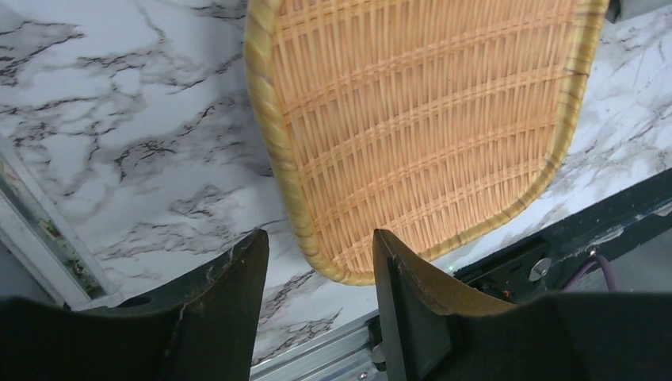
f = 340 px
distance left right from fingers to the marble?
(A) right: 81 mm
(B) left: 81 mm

B

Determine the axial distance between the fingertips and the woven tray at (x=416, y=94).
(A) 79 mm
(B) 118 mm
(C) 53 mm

A

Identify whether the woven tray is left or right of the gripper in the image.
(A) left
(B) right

B

